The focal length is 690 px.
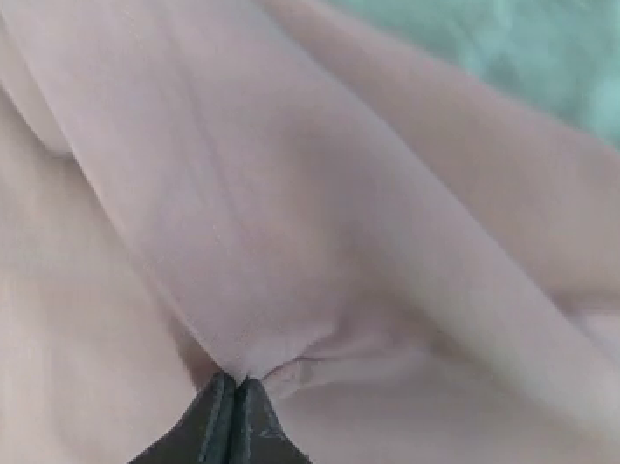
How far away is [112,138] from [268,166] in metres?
0.038

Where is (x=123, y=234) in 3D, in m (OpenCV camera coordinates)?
(-0.045, 0.001, 0.162)

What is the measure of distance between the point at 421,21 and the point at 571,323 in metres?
0.092

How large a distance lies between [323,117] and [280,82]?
1.3cm

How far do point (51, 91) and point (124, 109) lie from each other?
0.054 feet

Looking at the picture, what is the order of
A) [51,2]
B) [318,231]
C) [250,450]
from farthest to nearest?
[318,231]
[51,2]
[250,450]

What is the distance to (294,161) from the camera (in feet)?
0.564

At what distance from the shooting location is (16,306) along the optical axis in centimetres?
16.7

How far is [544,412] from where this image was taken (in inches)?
7.61

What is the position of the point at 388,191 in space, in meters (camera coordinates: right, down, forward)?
(0.020, -0.010, 0.176)

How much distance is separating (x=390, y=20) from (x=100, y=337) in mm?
107

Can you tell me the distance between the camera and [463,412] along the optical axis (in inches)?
7.53

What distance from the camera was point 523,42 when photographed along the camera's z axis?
0.179m

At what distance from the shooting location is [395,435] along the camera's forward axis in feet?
0.623

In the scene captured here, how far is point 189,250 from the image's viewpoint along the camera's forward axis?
0.550ft

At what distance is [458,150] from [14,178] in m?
0.109

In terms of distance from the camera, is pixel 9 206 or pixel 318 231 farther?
pixel 318 231

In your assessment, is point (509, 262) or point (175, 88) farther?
point (509, 262)

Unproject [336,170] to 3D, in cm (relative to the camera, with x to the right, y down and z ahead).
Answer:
(0.6, -1.5, 17.4)

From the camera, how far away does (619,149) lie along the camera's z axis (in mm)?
189

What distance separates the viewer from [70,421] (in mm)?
175

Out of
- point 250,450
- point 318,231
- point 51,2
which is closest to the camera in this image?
point 250,450

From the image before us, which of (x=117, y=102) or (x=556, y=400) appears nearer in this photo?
(x=117, y=102)
